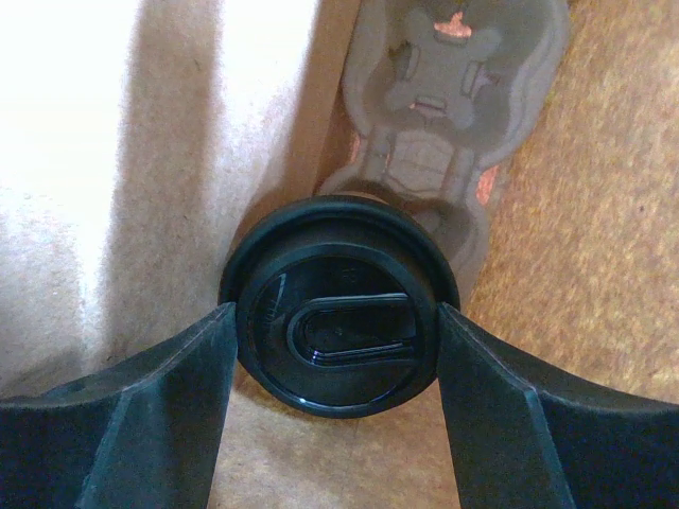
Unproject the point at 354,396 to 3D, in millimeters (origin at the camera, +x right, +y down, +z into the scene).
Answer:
(5, 47, 144)

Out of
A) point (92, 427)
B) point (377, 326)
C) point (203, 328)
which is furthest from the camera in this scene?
point (377, 326)

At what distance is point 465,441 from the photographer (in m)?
0.102

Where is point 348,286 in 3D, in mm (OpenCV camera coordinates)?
(3, 9, 133)

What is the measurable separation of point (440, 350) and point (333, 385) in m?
0.039

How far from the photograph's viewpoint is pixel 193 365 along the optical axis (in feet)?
0.317

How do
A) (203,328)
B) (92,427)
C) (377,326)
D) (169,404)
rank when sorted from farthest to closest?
(377,326) → (203,328) → (169,404) → (92,427)

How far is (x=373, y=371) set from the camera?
0.460 ft

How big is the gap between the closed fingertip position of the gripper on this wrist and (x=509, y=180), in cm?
11.1

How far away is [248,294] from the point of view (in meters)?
0.132

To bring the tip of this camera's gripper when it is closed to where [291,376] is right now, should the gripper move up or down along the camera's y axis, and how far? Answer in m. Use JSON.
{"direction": "down", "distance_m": 0.021}

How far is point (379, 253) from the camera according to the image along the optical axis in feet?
0.411

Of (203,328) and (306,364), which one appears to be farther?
(306,364)

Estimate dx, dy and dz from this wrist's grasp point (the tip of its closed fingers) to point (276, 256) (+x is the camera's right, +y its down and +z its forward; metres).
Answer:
(-0.018, -0.020, -0.022)

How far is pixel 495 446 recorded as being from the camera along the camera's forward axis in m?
0.082

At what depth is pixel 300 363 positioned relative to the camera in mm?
140

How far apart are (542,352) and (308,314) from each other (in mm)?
138

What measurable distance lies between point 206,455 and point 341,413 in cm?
5.4

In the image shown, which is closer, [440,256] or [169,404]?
[169,404]

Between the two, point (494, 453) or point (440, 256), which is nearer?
point (494, 453)

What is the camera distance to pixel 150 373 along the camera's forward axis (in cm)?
8.3

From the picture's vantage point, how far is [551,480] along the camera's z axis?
63 mm

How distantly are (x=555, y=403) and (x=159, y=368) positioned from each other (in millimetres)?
74

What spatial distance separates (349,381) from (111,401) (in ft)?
0.296

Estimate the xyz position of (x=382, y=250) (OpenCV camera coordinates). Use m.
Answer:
(0.013, -0.003, 0.126)

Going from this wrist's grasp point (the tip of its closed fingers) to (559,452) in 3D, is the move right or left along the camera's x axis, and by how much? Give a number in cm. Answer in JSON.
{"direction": "right", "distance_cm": 3.3}
